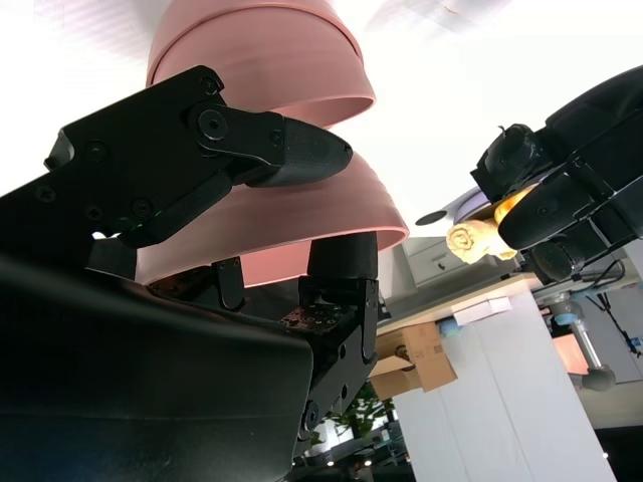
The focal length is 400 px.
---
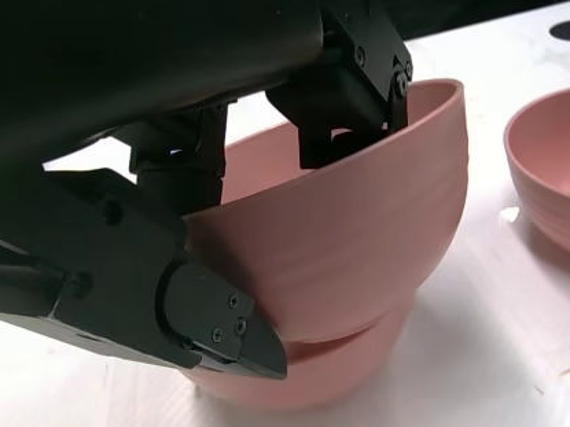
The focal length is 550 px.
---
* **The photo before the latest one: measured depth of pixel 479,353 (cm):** 199
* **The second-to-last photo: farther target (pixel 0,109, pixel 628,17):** pixel 628,17
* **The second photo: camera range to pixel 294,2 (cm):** 9
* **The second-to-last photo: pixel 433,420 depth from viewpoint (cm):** 212
